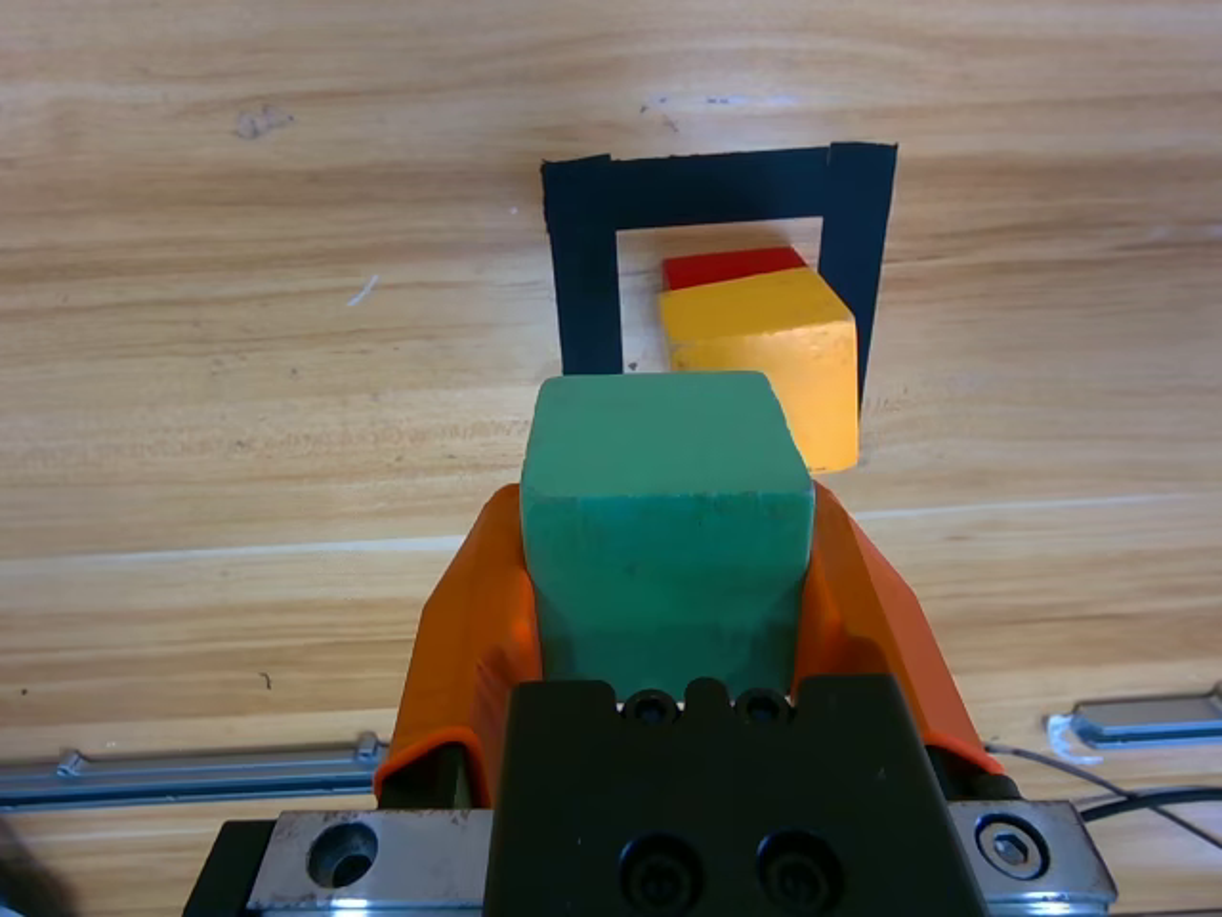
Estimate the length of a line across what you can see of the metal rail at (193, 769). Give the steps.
True span ≈ 2.1 cm
Edge pixels: (192, 752), (195, 801)
Apparent span = √((195 - 192)² + (801 - 752)²) = 49 px
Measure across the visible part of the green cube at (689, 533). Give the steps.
True span ≈ 4.0 cm
Edge pixels: (525, 539), (813, 530)
Apparent span = √((813 - 525)² + (539 - 530)²) = 288 px
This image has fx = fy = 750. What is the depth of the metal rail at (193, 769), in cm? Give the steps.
Distance from the camera = focal length · true span / apparent span = 750 · 2.1 / 49 = 32.1 cm
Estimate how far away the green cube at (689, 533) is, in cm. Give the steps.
Distance from the camera = focal length · true span / apparent span = 750 · 4.0 / 288 = 10.4 cm
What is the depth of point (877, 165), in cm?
21.8
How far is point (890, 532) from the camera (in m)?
0.288
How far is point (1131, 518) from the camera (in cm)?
28.8
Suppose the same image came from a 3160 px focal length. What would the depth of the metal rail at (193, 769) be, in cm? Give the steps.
Distance from the camera = focal length · true span / apparent span = 3160 · 2.1 / 49 = 135.4 cm
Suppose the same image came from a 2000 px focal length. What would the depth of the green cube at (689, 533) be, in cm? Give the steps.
Distance from the camera = focal length · true span / apparent span = 2000 · 4.0 / 288 = 27.8 cm
